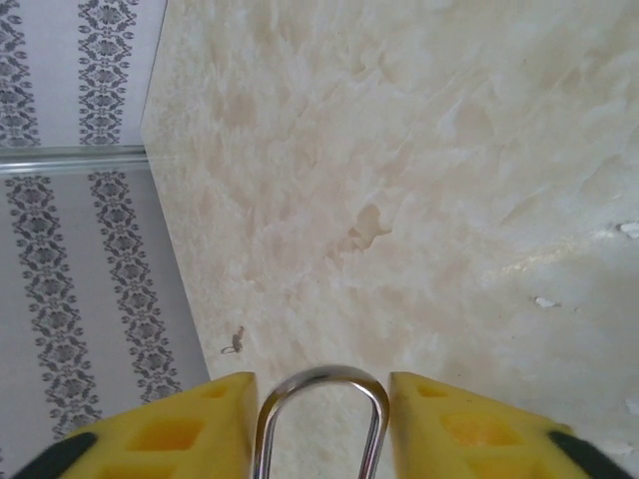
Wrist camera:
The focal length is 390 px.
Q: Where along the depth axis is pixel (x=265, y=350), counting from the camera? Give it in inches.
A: Maybe 18.6 in.
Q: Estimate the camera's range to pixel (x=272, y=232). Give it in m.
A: Approximately 0.406 m.
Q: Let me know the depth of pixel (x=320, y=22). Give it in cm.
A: About 28.7 cm.
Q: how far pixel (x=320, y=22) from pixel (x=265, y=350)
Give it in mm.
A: Close to 352 mm.
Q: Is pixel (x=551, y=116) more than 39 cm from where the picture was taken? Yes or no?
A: no
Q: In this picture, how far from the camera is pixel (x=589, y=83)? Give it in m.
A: Estimated at 0.160 m.
